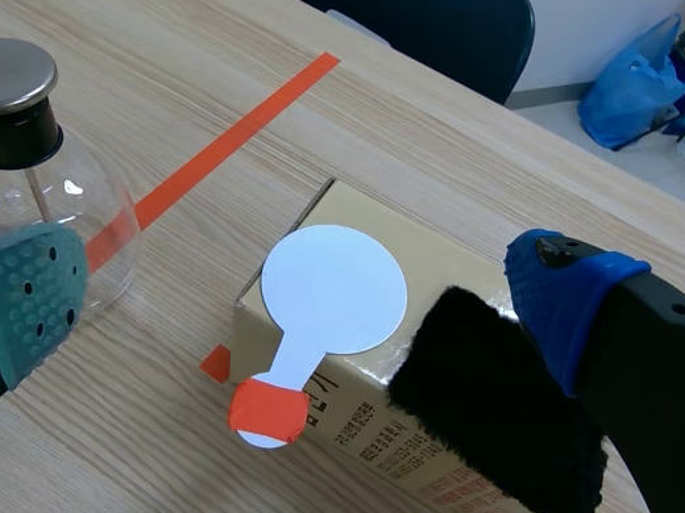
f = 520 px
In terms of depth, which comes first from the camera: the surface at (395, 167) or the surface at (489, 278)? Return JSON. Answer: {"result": "surface at (489, 278)"}
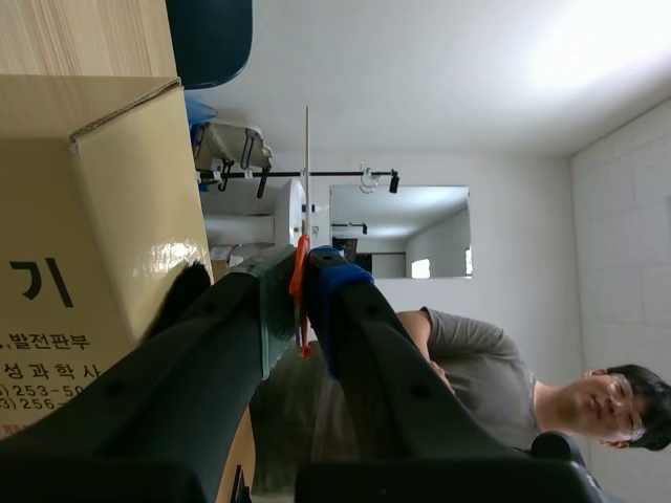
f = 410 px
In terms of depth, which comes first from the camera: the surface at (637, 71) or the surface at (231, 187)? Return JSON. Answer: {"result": "surface at (637, 71)"}
